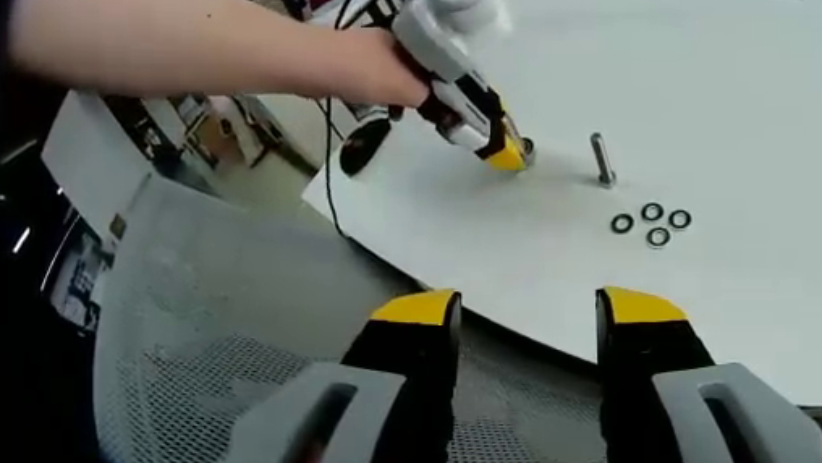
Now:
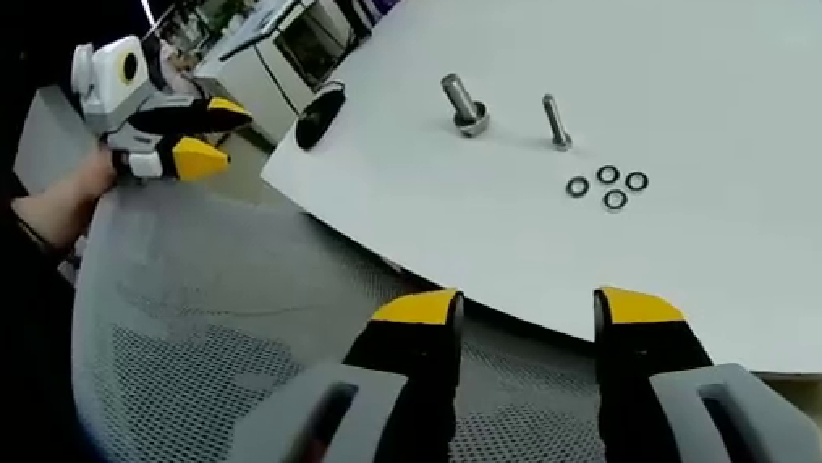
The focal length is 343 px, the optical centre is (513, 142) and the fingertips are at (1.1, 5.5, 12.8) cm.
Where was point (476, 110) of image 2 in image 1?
[523, 146]
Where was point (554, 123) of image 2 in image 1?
[601, 161]
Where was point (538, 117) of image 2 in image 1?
[585, 154]
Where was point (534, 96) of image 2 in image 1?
[582, 133]
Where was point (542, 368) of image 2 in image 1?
[563, 394]
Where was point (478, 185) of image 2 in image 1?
[523, 220]
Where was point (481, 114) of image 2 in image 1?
[528, 150]
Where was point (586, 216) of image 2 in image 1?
[629, 253]
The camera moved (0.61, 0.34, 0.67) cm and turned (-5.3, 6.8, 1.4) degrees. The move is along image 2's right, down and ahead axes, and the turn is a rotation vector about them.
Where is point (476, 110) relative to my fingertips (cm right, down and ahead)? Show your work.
Same point in image 1: (523, 146)
Lens distortion: small
Without the rotation = (523, 146) rotated by (5.3, -6.8, -1.4) degrees = (482, 114)
Disparity in x = 482 - 476 = 6 px, too small to triangulate
Depth ≈ 34.5 cm
Right of the camera = (x - centre x) · depth / focal length = (476 - 513) · 34.5 / 343 = -3.7 cm
Down from the camera = (y - centre y) · depth / focal length = (110 - 142) · 34.5 / 343 = -3.2 cm
From the fingertips = (right, down, depth) - fingertips = (-3.7, -3.2, 34.5) - (1.1, 5.5, 12.8) = (-4.8, -8.7, 21.7) cm
Would the fingertips close on that exact spot? no
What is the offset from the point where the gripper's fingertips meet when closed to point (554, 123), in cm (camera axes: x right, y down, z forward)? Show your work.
Same point in image 1: (601, 161)
Lens distortion: small
Without the rotation = (601, 161) rotated by (5.3, -6.8, -1.4) degrees = (559, 128)
Disparity in x = 559 - 554 = 5 px, too small to triangulate
Depth ≈ 28.6 cm
Right of the camera = (x - centre x) · depth / focal length = (554 - 513) · 28.6 / 343 = 3.4 cm
Down from the camera = (y - centre y) · depth / focal length = (123 - 142) · 28.6 / 343 = -1.6 cm
From the fingertips = (right, down, depth) - fingertips = (3.4, -1.6, 28.6) - (1.1, 5.5, 12.8) = (2.3, -7.1, 15.8) cm
Would the fingertips close on that exact spot? no
